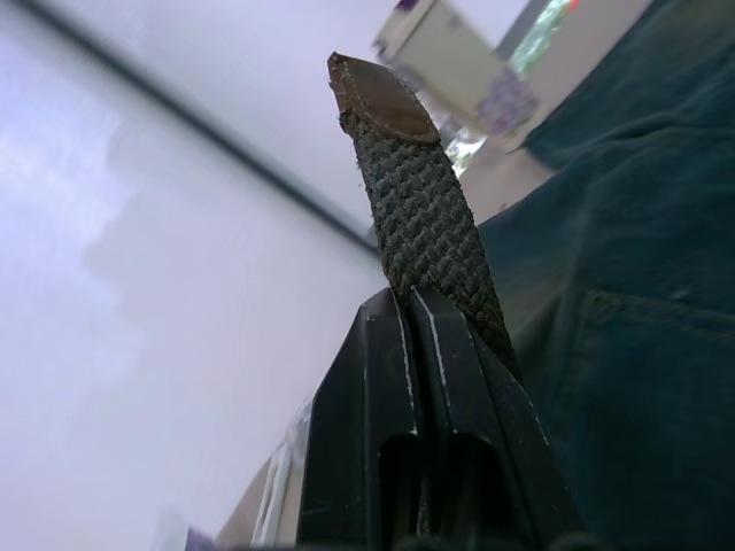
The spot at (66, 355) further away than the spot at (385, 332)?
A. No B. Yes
B
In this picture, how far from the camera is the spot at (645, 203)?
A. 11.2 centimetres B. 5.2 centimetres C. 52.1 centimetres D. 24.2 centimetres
D
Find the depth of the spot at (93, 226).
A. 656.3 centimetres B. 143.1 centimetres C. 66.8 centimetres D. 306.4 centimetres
C
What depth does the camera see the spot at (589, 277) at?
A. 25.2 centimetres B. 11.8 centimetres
A
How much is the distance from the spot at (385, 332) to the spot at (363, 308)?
1.4 centimetres
